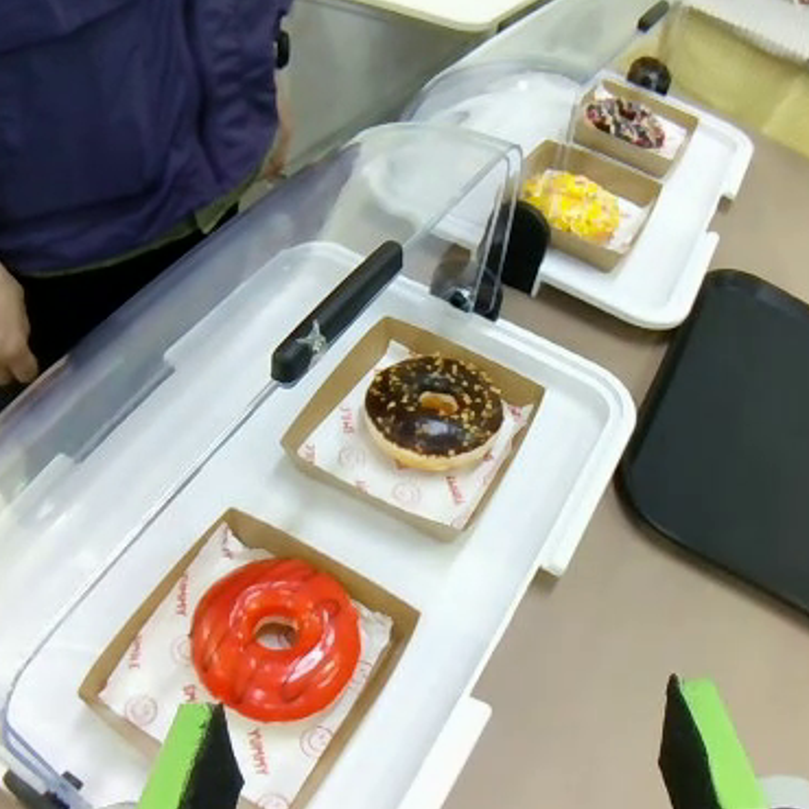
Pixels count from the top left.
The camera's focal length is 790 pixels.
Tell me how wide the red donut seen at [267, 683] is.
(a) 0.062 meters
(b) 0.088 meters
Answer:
b
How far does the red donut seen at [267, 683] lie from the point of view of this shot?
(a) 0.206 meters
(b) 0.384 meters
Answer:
b
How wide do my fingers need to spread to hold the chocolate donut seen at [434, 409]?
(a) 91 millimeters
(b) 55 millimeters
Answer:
a
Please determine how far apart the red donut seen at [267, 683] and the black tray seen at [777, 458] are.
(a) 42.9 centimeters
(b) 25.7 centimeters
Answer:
a
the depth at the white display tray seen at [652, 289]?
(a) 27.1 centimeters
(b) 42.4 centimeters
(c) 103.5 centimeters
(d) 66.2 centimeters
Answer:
d
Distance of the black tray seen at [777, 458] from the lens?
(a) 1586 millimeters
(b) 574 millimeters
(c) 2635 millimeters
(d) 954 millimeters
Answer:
b
